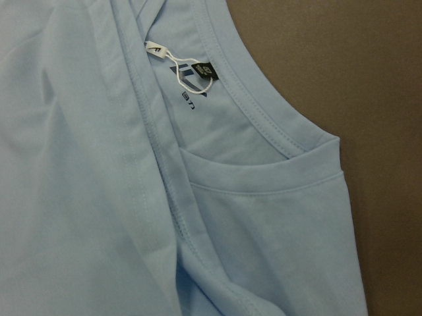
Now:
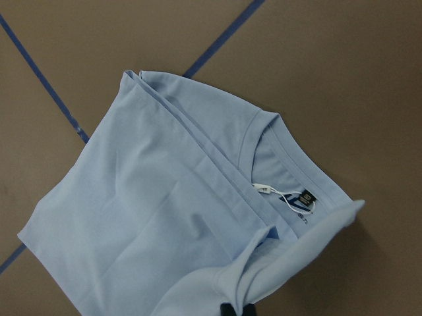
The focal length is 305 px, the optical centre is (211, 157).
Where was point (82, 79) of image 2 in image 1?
out of view
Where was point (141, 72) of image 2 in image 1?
out of view
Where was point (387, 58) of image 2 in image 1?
out of view
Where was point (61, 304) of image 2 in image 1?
out of view
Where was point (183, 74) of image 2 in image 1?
out of view
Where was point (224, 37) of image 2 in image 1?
out of view
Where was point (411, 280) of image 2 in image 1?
out of view
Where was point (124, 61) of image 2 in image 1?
out of view
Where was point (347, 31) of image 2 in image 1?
out of view
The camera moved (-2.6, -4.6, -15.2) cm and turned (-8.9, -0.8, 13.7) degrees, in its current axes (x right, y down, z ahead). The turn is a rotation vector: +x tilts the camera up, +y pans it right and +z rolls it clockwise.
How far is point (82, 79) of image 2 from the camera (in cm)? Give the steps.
Same point in image 1: out of view, so can't triangulate
Depth: about 41.3 cm
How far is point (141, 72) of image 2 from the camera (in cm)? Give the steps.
Same point in image 1: out of view, so can't triangulate
Depth: about 37.4 cm
